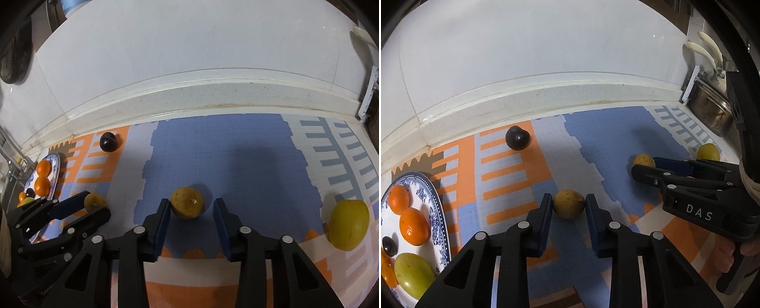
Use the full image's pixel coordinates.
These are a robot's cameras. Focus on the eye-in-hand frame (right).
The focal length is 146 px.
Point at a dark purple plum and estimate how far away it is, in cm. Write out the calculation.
Location: (518, 138)
Edges: (511, 149), (523, 129)
Size in the image = sqrt((523 - 511)**2 + (149 - 129)**2) = 23 px
True size ~ 2.7 cm
Distance from the camera = focal length * true size / size in the image = 146 * 2.7 / 23 = 17.1 cm
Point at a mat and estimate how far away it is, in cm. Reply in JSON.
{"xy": [514, 180], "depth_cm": 14.3}
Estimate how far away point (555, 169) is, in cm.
15.6
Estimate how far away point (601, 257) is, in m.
0.066
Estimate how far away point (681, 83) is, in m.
0.338
